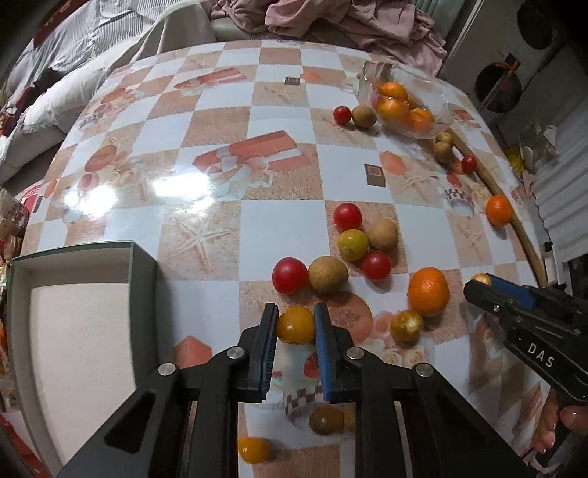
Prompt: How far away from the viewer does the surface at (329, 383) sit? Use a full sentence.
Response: The camera sees the surface at (329, 383) at a depth of 0.066 m.

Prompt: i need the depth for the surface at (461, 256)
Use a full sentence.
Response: The distance between the lens and the surface at (461, 256) is 0.198 m.

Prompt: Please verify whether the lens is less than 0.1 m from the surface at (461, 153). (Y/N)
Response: N.

